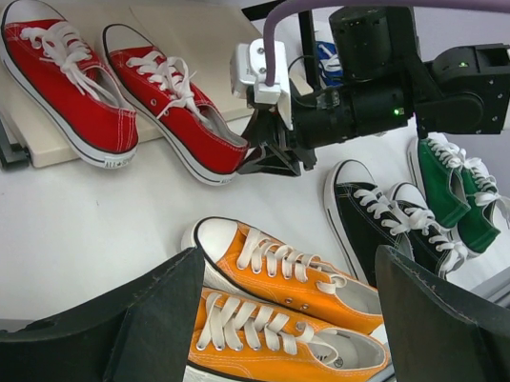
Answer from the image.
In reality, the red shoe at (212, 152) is 64 millimeters wide.
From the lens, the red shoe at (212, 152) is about 431 millimeters away.
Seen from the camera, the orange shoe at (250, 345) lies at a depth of 339 millimeters.
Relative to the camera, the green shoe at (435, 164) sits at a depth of 681 millimeters.
